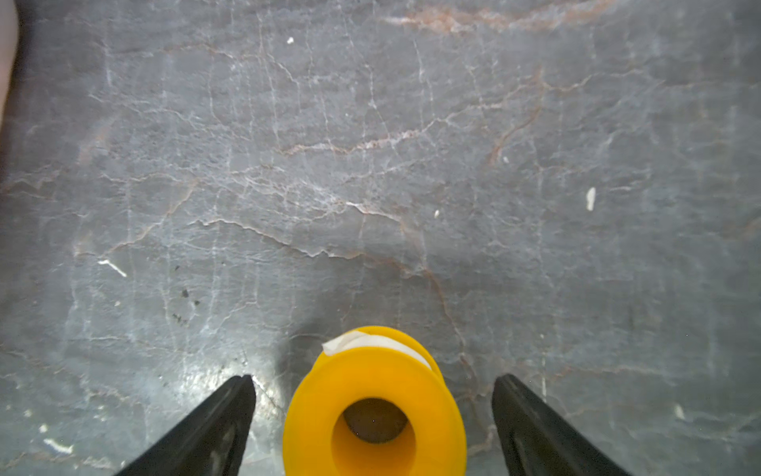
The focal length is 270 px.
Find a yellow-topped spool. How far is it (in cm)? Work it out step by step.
Location: (360, 374)
Endpoints: (291, 401), (454, 401)
Size in the image = 454 - 291 = 163 px
Real size ≈ 5.2 cm
Depth = focal length · real size / size in the image = 270 · 5.2 / 163 = 8.6 cm
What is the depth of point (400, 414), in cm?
10.7
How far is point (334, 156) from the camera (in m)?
0.116
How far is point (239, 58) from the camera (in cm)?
12.1
